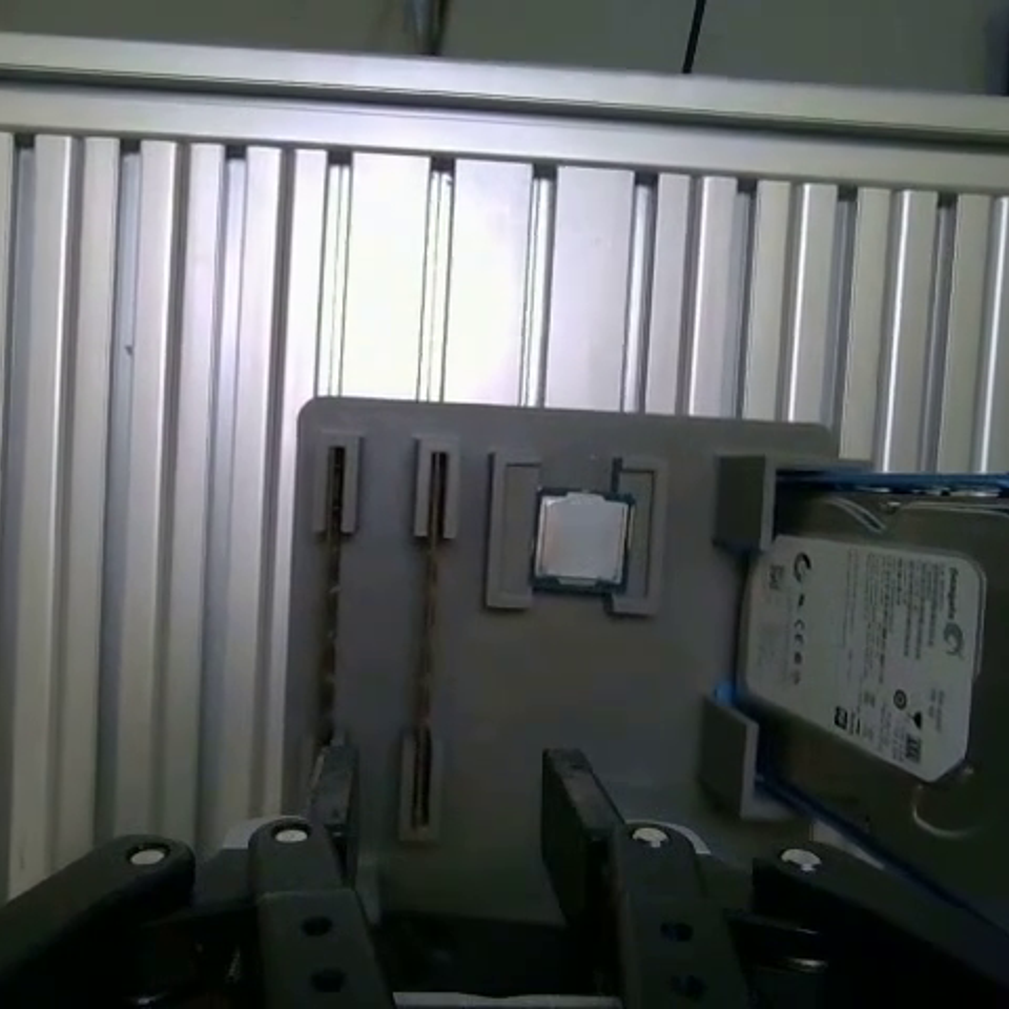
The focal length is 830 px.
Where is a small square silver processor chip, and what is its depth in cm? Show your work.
Location: (581, 524)
Edges: (578, 587), (586, 493)
Span in the image = √((586 − 578)² + (587 − 493)²) = 94 px
Actual span ≈ 3.5 cm
Distance from the camera = focal length × actual span / span in the image = 830 × 3.5 / 94 = 30.9 cm
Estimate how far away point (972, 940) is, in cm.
8.8
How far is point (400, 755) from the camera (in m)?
0.315
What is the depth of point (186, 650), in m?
0.321
